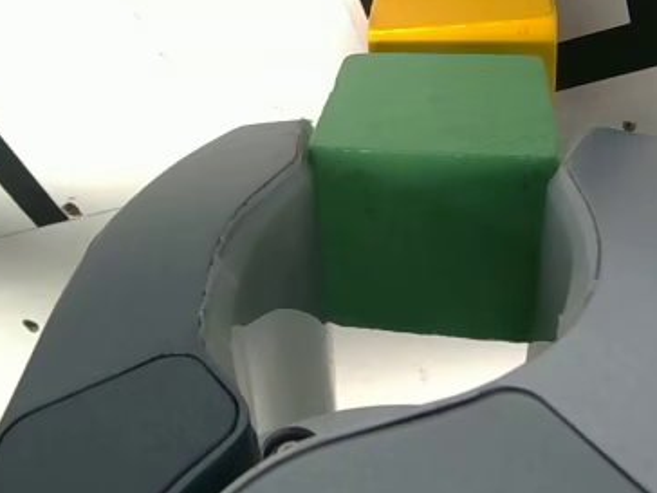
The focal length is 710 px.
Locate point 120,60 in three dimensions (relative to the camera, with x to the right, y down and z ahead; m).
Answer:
(-0.079, -0.071, 0.262)

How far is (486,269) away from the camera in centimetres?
11.2

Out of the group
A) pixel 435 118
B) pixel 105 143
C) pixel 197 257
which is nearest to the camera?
pixel 197 257

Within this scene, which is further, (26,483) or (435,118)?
(435,118)

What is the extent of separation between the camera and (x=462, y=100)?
0.12m

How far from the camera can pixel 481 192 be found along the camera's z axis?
0.344 feet

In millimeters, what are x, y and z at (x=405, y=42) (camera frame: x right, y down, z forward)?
(17, -45, 153)

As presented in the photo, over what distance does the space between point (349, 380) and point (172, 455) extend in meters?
0.32

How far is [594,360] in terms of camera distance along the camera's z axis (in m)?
0.07

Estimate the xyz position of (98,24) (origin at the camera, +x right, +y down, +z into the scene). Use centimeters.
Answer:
(-8.5, -8.2, 25.2)

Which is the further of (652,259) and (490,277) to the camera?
(490,277)

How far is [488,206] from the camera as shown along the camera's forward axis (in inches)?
4.16

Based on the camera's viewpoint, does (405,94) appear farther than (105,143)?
No

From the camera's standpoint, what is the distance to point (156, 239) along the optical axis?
9.1 centimetres

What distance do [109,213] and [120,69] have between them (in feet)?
0.26

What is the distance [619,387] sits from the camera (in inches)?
2.49

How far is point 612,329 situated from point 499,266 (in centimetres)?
4.3

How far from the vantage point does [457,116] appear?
0.11m

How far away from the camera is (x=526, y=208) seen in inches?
4.12

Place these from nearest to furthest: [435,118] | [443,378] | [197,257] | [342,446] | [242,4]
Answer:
[342,446]
[197,257]
[435,118]
[242,4]
[443,378]

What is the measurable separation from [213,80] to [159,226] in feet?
0.59

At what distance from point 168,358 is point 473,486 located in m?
0.03
